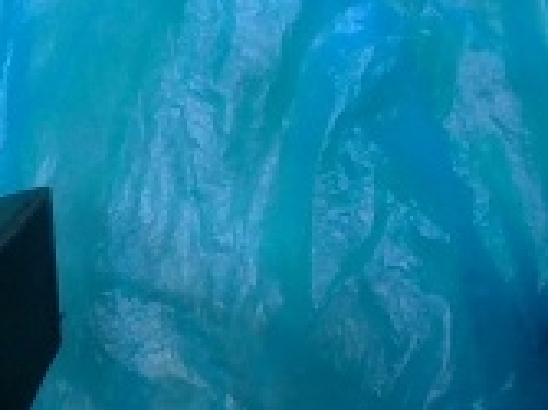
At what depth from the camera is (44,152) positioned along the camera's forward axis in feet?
0.404

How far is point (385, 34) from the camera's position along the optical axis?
0.119 metres

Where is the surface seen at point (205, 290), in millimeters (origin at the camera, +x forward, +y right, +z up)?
(110, -11, -13)

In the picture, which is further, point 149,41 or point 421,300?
point 149,41

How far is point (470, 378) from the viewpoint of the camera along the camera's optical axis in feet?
0.321

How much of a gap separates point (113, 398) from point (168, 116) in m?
0.047

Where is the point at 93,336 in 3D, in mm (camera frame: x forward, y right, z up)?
(111, -29, -21)

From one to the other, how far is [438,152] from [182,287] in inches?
1.75

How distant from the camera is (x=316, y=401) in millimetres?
101

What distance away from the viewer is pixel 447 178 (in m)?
0.109

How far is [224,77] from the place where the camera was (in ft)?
0.399

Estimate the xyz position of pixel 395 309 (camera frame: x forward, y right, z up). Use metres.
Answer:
(0.103, 0.017, -0.015)

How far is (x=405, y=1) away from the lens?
0.119m

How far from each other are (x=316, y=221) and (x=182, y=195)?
2.3cm

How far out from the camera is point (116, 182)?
11.9 centimetres

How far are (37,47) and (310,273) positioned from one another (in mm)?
65

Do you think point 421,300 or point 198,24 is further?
point 198,24

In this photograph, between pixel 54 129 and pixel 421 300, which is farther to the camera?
pixel 54 129

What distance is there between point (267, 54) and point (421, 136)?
0.099 feet

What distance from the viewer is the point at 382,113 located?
0.375ft

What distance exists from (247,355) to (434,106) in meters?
0.048
